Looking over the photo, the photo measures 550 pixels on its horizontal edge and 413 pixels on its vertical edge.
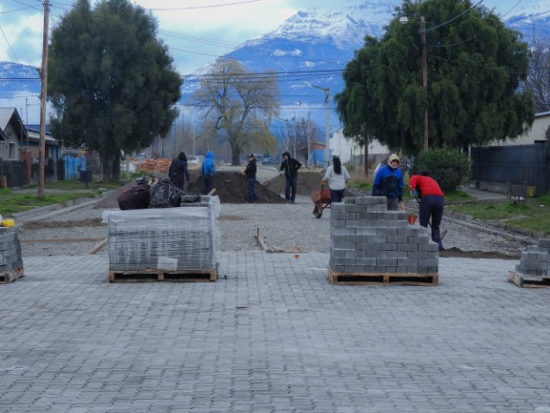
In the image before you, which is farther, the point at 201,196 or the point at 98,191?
the point at 98,191

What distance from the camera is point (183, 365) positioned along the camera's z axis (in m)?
7.71

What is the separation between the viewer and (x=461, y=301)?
38.5 ft

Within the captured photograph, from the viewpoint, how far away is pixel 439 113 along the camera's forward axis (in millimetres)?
44515

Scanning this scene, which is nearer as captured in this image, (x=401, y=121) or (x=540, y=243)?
(x=540, y=243)

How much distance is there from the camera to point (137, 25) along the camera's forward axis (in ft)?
192

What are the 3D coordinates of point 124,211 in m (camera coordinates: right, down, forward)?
(-2.15, 0.07, 13.02)

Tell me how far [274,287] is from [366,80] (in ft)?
120

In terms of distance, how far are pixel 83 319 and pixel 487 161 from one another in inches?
1525

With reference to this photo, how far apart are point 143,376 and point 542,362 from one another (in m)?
3.51

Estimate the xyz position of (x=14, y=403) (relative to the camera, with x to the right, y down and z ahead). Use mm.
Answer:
(-1851, 1394, 6496)

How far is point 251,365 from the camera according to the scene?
7.68 meters

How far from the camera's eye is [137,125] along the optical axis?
57.4 metres

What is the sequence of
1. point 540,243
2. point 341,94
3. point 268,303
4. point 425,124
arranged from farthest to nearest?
1. point 341,94
2. point 425,124
3. point 540,243
4. point 268,303

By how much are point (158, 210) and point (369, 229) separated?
3012mm

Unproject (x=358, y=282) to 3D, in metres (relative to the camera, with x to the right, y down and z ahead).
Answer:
(1.20, 1.09, 13.06)

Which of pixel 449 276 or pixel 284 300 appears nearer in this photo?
pixel 284 300

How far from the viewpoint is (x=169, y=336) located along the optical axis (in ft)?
29.9

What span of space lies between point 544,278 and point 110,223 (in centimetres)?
638

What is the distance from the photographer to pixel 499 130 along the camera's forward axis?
45.3m

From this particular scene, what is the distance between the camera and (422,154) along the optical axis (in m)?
40.0

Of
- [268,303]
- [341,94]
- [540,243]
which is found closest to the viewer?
[268,303]

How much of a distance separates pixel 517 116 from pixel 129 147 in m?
24.6
